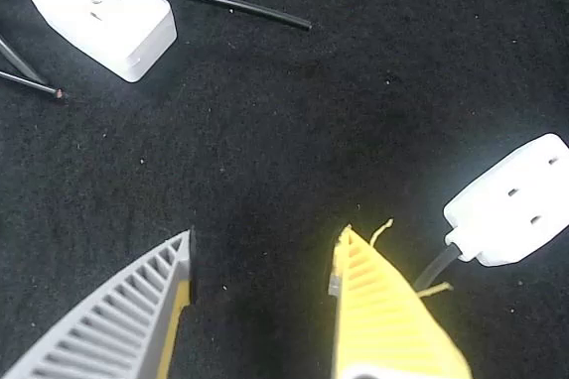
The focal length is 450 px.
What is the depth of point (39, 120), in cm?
17.1
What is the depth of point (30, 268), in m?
0.156
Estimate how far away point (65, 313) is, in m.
0.152
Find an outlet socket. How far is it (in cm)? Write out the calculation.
Position in the image: (514, 198)
Endpoints: (487, 170), (543, 244)
Size in the image = √((543 − 487)² + (244 − 170)²) = 93 px
True size ≈ 3.1 cm
Distance from the camera = focal length × true size ÷ size in the image = 450 × 3.1 ÷ 93 = 15.0 cm
